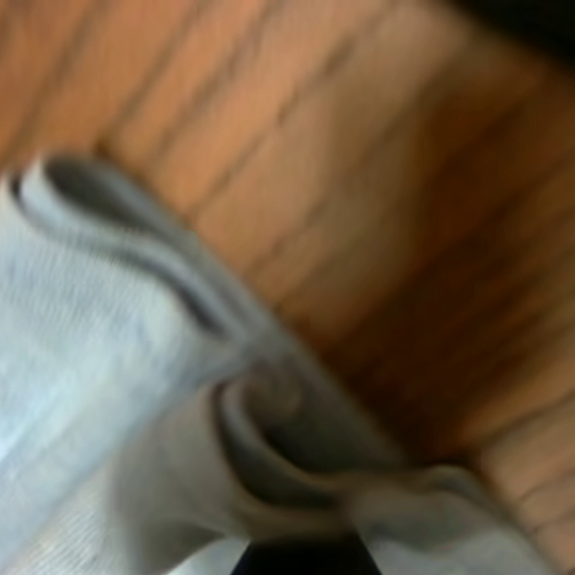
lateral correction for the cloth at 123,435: left
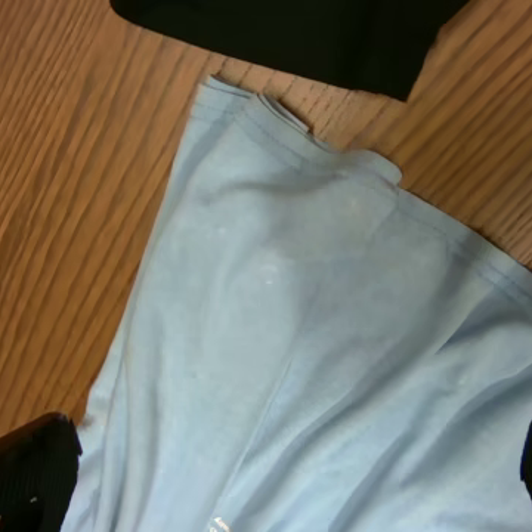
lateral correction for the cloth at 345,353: right
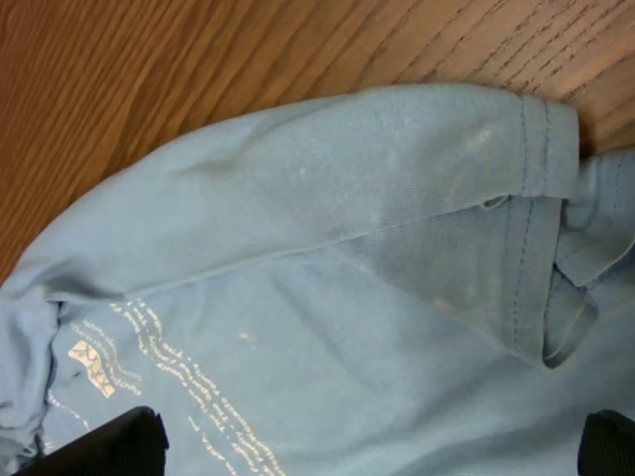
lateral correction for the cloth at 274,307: left
